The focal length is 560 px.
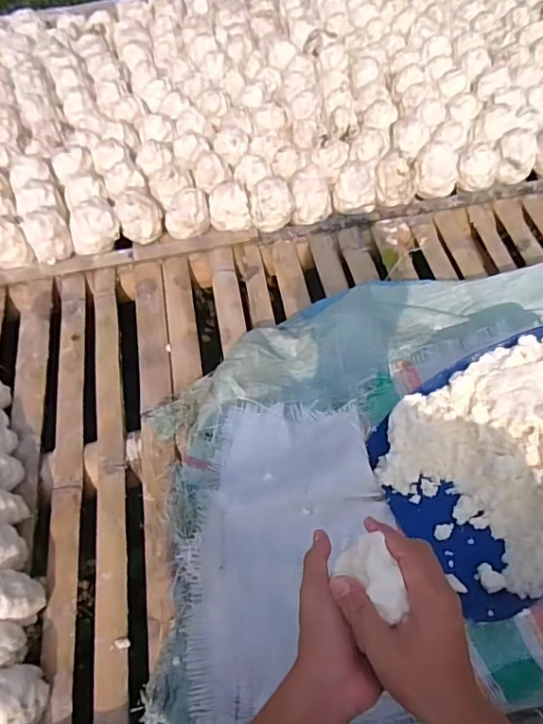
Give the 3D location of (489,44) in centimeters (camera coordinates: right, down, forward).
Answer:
(50.3, -71.0, 138.6)

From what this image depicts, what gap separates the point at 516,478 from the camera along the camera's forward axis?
69.7cm

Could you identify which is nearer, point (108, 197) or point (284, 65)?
point (108, 197)

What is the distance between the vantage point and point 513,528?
684 millimetres

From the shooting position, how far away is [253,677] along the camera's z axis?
22.74 inches

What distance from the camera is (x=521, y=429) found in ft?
2.293

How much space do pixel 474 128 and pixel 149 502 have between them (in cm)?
96.9

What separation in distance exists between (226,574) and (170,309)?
52.4cm

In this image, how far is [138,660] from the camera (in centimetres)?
62.8

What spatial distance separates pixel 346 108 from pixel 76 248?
0.623m

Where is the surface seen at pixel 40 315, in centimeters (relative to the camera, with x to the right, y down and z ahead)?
(-40.7, -7.3, 104.6)

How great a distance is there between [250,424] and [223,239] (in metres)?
0.471

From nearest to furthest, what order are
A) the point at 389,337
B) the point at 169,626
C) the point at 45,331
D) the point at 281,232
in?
the point at 169,626, the point at 389,337, the point at 45,331, the point at 281,232

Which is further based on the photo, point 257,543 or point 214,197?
point 214,197

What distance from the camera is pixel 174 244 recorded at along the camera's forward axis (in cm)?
114.0

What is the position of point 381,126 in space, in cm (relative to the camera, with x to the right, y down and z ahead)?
(22.5, -46.1, 120.5)

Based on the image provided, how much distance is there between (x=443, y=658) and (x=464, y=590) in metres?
0.286

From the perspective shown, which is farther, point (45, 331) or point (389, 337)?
point (45, 331)

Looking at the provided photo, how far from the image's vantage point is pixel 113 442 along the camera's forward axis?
2.798 feet

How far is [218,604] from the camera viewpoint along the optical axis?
2.049 feet

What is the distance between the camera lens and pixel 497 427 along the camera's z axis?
27.99 inches

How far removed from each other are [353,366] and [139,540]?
0.419 metres

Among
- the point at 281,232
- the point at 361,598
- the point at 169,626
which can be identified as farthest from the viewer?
the point at 281,232
